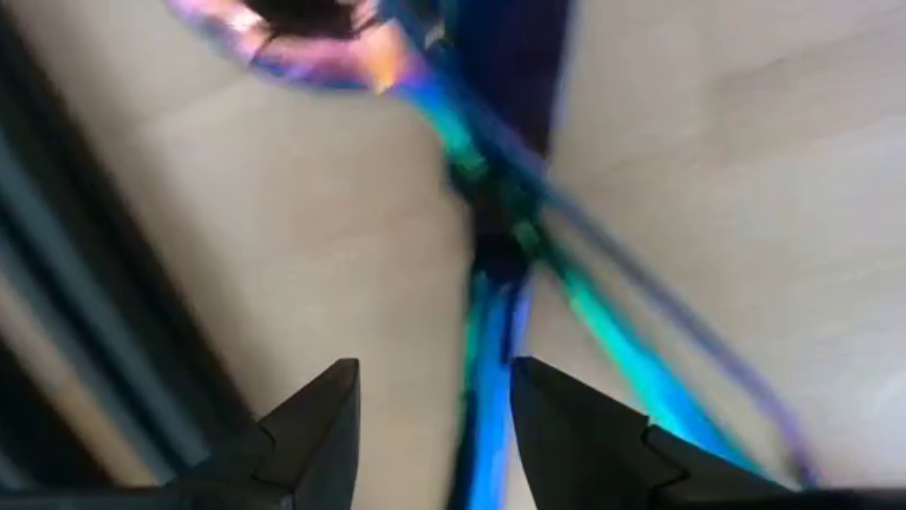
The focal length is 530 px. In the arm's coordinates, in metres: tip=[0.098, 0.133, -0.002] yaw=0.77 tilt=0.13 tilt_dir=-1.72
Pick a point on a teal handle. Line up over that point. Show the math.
Teal handle: at (484, 405)
Going straight down, the gripper lands at: (440, 353)
Offset right in the picture ~ 0.011 m
Offset up in the picture ~ -0.013 m
Picture right, in the arm's axes = (cos(yaw), sin(yaw)) = (cos(0.77), sin(0.77)) = (0.718, 0.696)
Picture up, in the arm's axes = (-sin(yaw), cos(yaw)) = (-0.696, 0.718)
Move = offset right * picture right + offset up * picture up = 0.011 * (0.718, 0.696) + (-0.013) * (-0.696, 0.718) = (0.017, -0.002) m
New position = tip + move = (0.098, 0.133) + (0.017, -0.002) = (0.115, 0.131) m
Distance to move = sqrt(0.017**2 + (-0.002)**2) = 0.017 m
Lined up already (within 0.02 m)? 0.017 < 0.02, so yes
